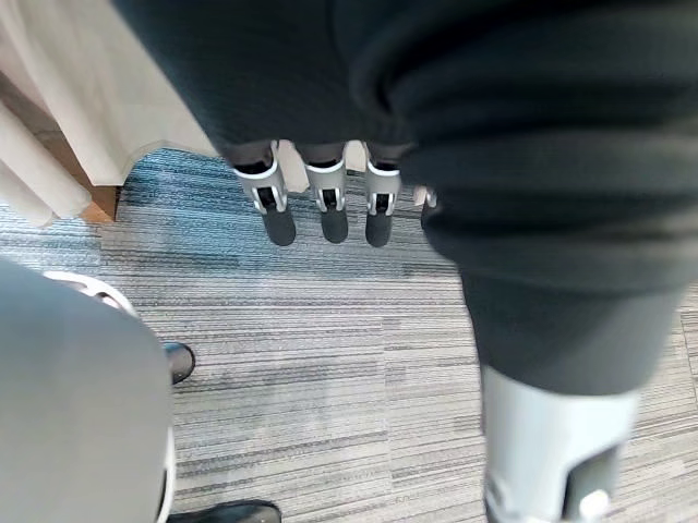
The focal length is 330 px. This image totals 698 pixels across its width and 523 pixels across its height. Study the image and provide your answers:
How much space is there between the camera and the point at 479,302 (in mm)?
69

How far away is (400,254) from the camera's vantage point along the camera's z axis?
601 millimetres

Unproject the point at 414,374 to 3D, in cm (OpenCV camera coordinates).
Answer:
(10.1, 18.2, 58.4)

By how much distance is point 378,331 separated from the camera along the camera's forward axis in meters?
0.573

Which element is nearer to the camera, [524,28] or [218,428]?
[524,28]

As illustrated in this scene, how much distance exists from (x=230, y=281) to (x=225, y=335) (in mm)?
84

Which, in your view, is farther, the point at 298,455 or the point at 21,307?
the point at 298,455

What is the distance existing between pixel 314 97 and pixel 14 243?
64.3 cm

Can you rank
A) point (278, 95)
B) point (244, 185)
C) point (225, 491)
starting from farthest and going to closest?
point (225, 491) > point (244, 185) > point (278, 95)

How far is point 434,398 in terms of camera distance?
0.592 m

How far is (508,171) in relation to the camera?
0.171 ft

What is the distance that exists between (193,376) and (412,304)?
1.224 feet

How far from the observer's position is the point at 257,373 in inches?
20.31

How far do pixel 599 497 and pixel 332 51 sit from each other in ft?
0.343

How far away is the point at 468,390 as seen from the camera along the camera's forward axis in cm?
61.4

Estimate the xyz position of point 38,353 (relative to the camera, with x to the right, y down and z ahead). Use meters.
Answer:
(-0.138, 0.035, 0.141)

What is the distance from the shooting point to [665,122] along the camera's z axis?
44 millimetres

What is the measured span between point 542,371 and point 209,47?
0.088m

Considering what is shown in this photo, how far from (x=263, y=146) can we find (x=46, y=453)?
15.3 centimetres

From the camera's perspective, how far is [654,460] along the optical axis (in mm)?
737

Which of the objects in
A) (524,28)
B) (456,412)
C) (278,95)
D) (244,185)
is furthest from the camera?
(456,412)

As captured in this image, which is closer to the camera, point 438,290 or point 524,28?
point 524,28

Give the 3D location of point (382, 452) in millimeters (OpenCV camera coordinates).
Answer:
(41, 305, 557)
